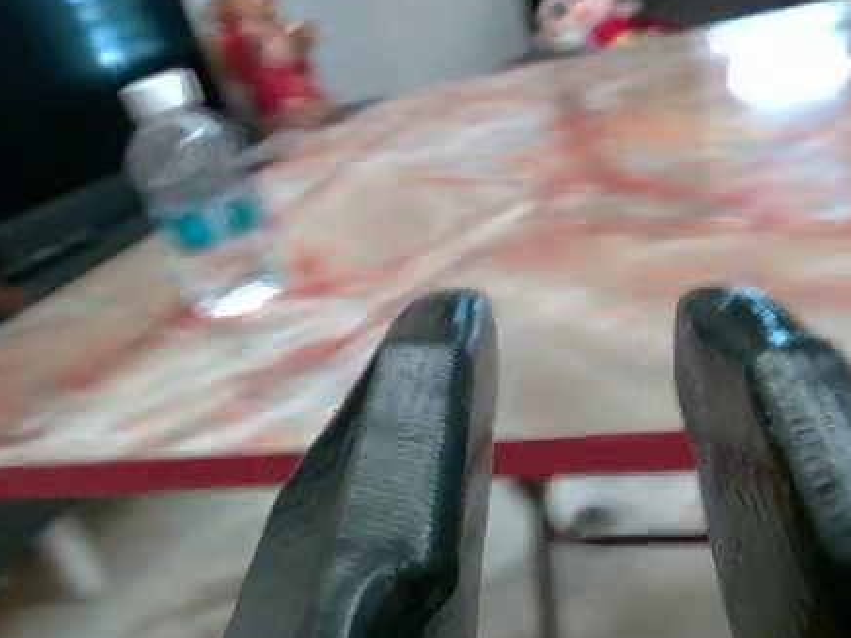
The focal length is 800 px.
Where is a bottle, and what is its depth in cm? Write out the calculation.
Pixel: (182, 159)
Opposite edges: (151, 215), (246, 173)
Apparent size = √((246 − 151)² + (215 − 173)²) = 104 px
True size ≈ 5.6 cm
Depth = focal length × true size / apparent size = 800 × 5.6 / 104 = 43.1 cm
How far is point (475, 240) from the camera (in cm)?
45.2
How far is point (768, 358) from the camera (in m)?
0.073
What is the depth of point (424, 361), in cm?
7.2
